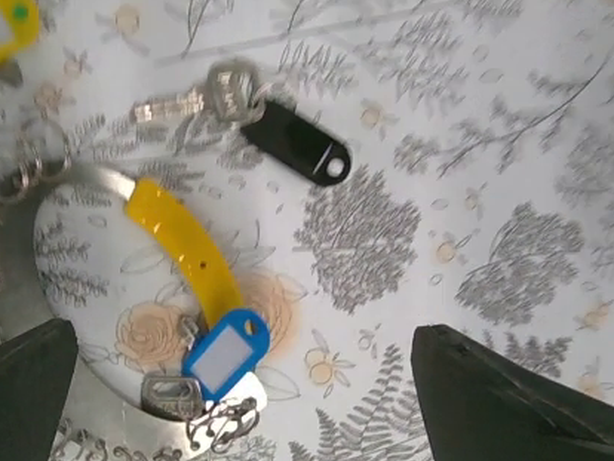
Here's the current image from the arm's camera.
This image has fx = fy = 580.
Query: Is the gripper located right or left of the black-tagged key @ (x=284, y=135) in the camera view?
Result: left
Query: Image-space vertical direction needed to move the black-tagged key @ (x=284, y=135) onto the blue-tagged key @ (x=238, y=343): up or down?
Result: down
